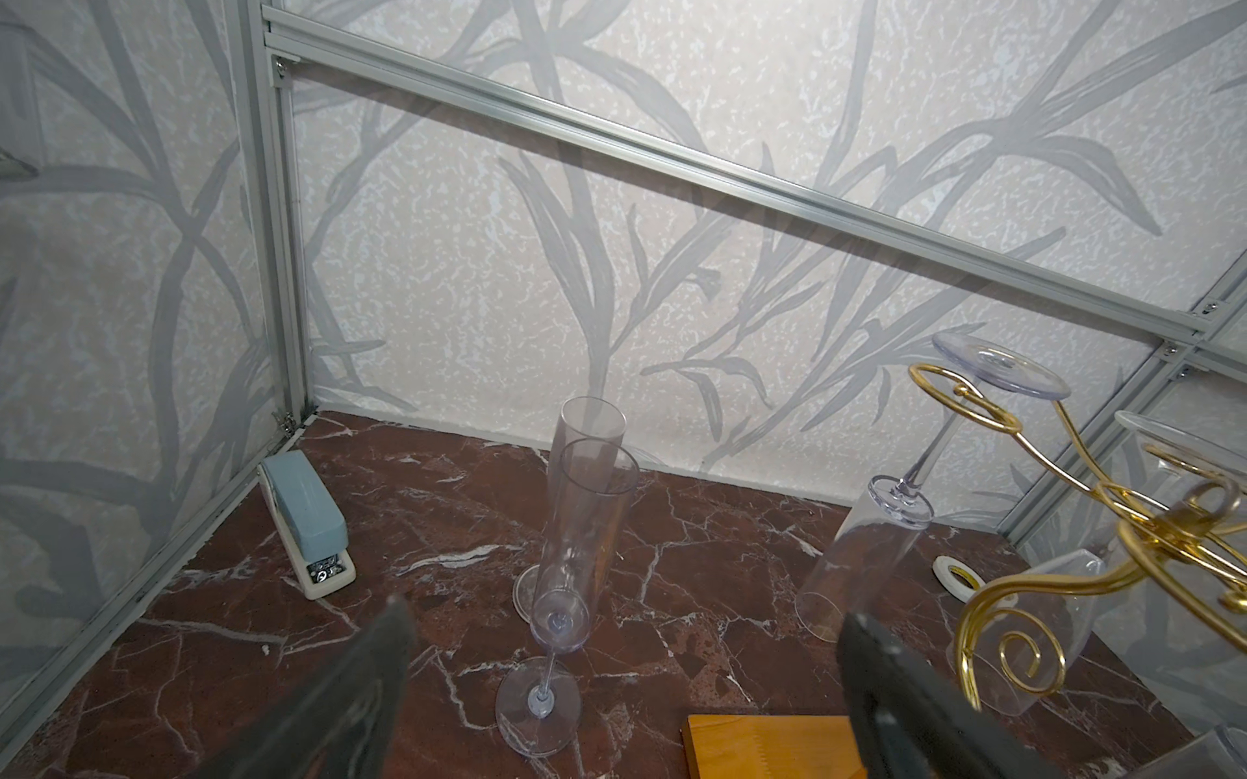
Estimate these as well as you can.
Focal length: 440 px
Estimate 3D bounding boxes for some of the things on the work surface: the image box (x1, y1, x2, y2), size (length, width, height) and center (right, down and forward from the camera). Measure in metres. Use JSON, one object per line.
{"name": "blue stapler", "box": [258, 451, 356, 600], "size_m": [0.125, 0.039, 0.065], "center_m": [-0.298, 0.114, 0.402]}

